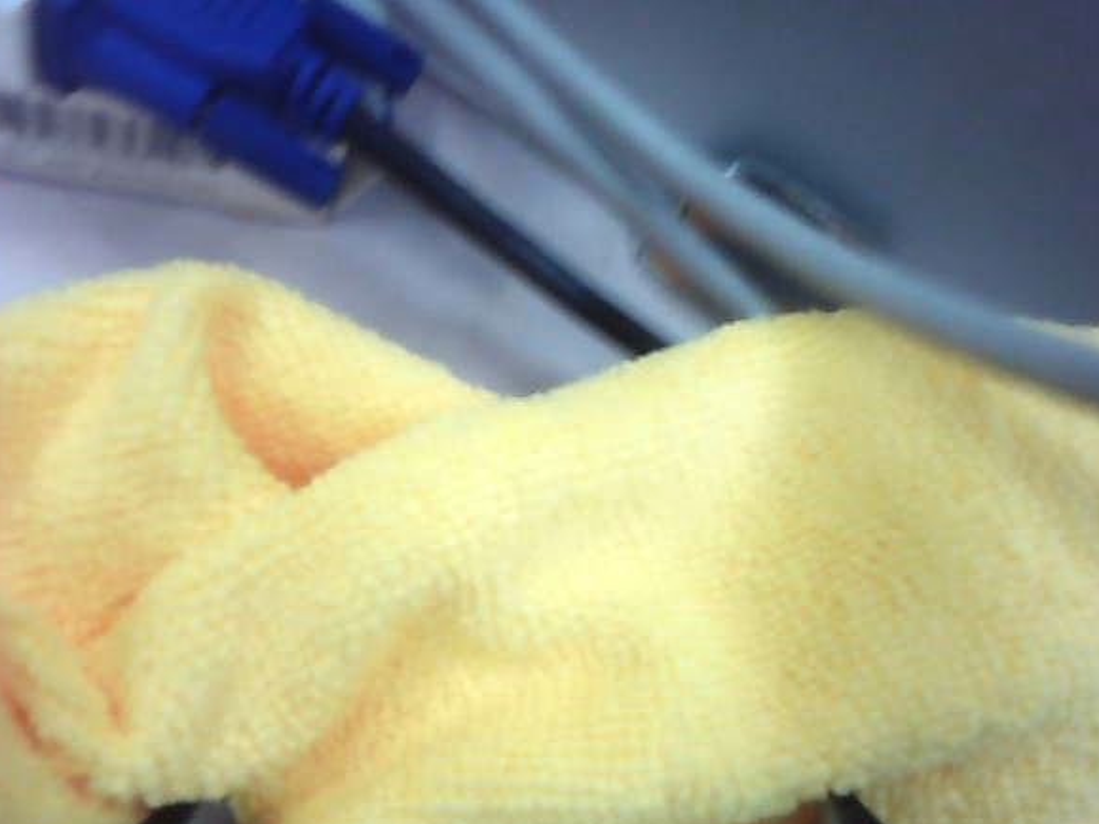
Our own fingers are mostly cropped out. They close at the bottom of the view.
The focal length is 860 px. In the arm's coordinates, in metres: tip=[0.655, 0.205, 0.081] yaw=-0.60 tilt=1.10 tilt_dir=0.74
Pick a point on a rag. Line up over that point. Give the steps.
Rag: at (591, 566)
Going straight down, the gripper lands at: (518, 787)
Gap right in the picture ≈ 0.003 m
Gap up in the picture ≈ 0.023 m
Picture right, in the arm's axes = (cos(yaw), sin(yaw)) = (cos(-0.60), sin(-0.60)) = (0.825, -0.565)
Picture up, in the arm's axes = (-sin(yaw), cos(yaw)) = (0.565, 0.825)
Move = gap right * picture right + gap up * picture up = 0.003 * (0.825, -0.565) + 0.023 * (0.565, 0.825) = (0.015, 0.017) m
Goal = tip + move = (0.655, 0.205) + (0.015, 0.017) = (0.670, 0.222) m
Length of the move = sqrt(0.015^2 + 0.017^2) = 0.023 m
Lined up already (within 0.02 m)? 0.023 >= 0.02, so no
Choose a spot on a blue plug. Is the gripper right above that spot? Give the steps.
Blue plug: at (230, 84)
Going straight down, the gripper lands at: (518, 787)
Gap right in the picture ≈ -0.048 m
Gap up in the picture ≈ 0.081 m
Picture right, in the arm's axes = (cos(yaw), sin(yaw)) = (cos(-0.60), sin(-0.60)) = (0.825, -0.565)
Picture up, in the arm's axes = (-sin(yaw), cos(yaw)) = (0.565, 0.825)
Move = gap right * picture right + gap up * picture up = -0.048 * (0.825, -0.565) + 0.081 * (0.565, 0.825) = (0.006, 0.094) m
Goal = tip + move = (0.655, 0.205) + (0.006, 0.094) = (0.661, 0.299) m
Length of the move = sqrt(0.006^2 + 0.094^2) = 0.094 m
Lined up (within 0.02 m)? 0.094 >= 0.02, so no
